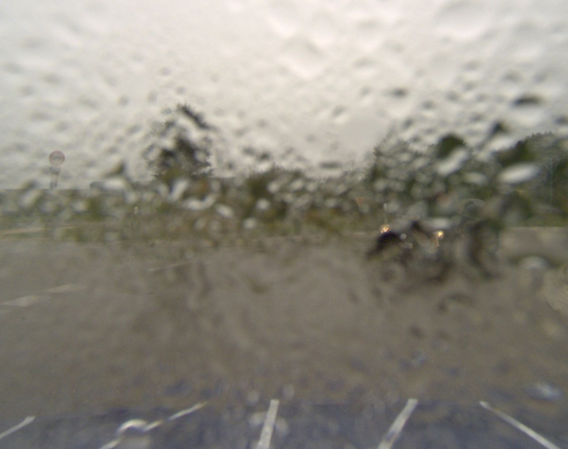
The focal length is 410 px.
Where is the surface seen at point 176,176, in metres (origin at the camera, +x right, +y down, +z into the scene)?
(-5.34, -2.41, 20.04)

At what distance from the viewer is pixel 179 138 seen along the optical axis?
18.7 m

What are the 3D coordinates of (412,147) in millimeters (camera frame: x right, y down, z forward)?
(7866, -4765, 24889)

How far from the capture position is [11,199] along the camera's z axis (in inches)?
1068

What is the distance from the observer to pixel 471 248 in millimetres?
9592

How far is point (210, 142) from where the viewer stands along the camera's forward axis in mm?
20614

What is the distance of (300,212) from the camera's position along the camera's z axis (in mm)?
22178

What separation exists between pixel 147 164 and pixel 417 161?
1486cm

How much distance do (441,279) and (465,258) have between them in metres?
1.68

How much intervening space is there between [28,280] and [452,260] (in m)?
8.79

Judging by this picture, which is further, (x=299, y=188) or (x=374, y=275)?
(x=299, y=188)

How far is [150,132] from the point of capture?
1990 cm

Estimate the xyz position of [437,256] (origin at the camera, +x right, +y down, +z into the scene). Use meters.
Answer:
(3.48, 0.70, 9.44)

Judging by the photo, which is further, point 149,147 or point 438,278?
point 149,147

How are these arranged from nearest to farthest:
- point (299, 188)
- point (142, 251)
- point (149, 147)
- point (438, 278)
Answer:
point (438, 278) → point (142, 251) → point (149, 147) → point (299, 188)

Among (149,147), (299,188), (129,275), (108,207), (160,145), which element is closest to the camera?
(129,275)

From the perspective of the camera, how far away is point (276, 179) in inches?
956

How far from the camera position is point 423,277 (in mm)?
8146

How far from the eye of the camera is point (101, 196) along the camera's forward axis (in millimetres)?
32298

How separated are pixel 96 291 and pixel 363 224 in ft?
39.1

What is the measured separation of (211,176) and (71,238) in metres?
7.15

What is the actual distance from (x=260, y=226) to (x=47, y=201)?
18.2 meters

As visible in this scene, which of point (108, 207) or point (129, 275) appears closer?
point (129, 275)
